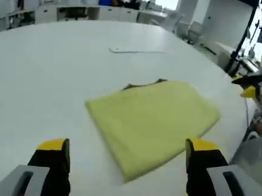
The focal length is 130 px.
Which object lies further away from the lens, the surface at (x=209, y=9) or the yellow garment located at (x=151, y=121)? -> The surface at (x=209, y=9).
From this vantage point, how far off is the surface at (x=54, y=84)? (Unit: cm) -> 32 cm.
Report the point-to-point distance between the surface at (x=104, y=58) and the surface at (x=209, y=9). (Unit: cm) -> 556 cm.
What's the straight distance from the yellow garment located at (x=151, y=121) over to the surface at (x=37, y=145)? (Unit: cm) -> 26 cm.
